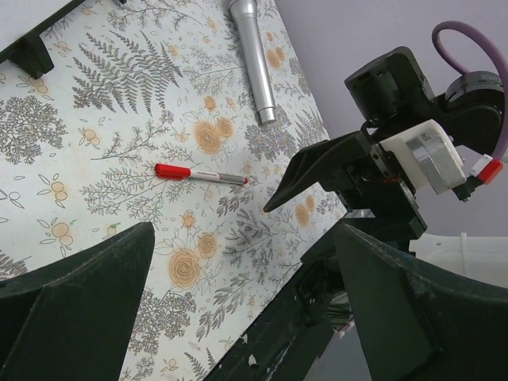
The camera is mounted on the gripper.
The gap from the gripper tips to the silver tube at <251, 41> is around 43.7 cm.
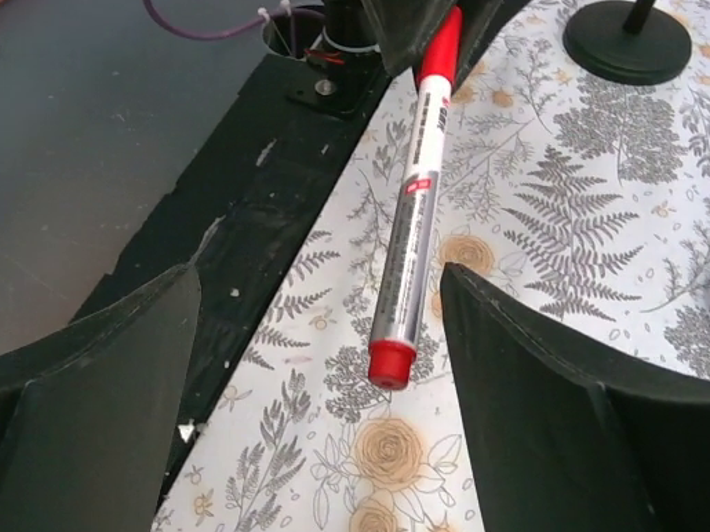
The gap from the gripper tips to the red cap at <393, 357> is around 4.2 cm.
